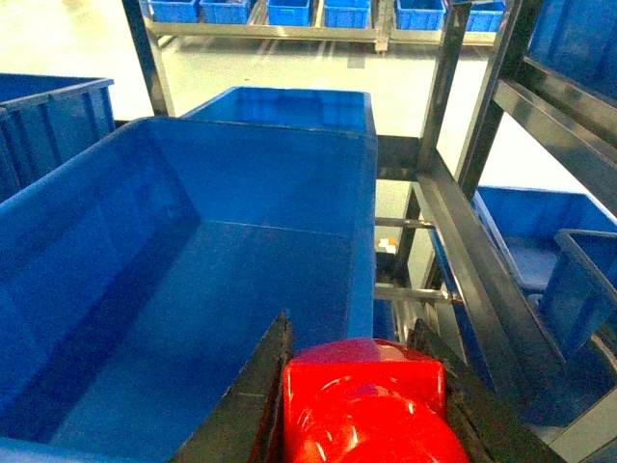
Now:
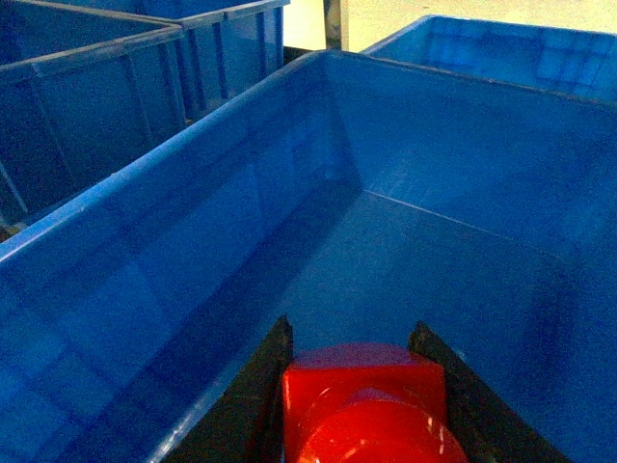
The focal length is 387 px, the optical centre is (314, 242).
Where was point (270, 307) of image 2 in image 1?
[136, 318]
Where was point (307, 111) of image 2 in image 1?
[140, 163]
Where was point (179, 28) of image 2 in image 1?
[3, 110]
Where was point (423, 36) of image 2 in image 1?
[233, 101]
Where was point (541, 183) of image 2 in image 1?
[319, 189]
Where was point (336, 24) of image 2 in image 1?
[160, 99]
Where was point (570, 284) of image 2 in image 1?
[354, 251]
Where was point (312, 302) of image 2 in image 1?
[172, 307]
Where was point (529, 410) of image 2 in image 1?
[335, 331]
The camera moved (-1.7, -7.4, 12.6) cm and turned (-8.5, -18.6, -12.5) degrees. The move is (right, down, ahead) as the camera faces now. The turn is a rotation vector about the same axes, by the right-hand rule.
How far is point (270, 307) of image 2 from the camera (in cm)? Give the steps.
Same point in image 1: (136, 318)
Lens distortion: small
With the camera's turn undone = (136, 318) rotated by (8.5, 18.6, 12.5) degrees = (268, 232)
Shift in y = 232 - 307 = -75 px
Pixels from centre = 232 - 242 = -10 px
Depth = (focal length · move down - pixels from centre · move ahead) / shift = (387 · (-7.4) - (-10) · 12.6) / (-75) = (-2863.8 - (-126)) / (-75) = -2737.8 / (-75) = 36.5 cm
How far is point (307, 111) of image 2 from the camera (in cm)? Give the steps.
Same point in image 1: (140, 163)
Lens distortion: small
With the camera's turn undone = (140, 163) rotated by (8.5, 18.6, 12.5) degrees = (297, 88)
Shift in y = 88 - 111 = -23 px
Pixels from centre = 88 - 242 = -154 px
Depth = (focal length · move down - pixels from centre · move ahead) / shift = (387 · (-7.4) - (-154) · 12.6) / (-23) = (-2863.8 - (-1940.4)) / (-23) = -923.4 / (-23) = 40.1 cm
